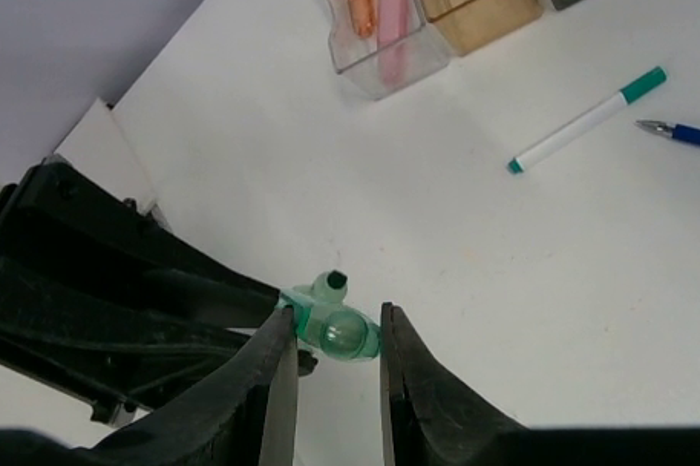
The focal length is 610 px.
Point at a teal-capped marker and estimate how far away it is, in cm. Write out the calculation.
Pixel: (647, 82)
Edges: (510, 169), (664, 71)
Apparent size = √((664 − 510)² + (169 − 71)²) = 183 px
Actual size ≈ 12.3 cm
Distance from the camera = focal length × actual size / apparent size = 610 × 12.3 / 183 = 41.0 cm
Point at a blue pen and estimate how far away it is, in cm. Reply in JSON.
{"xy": [691, 135], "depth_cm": 39.8}
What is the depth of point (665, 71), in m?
0.420
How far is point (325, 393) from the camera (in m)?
0.493
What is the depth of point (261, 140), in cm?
58.1
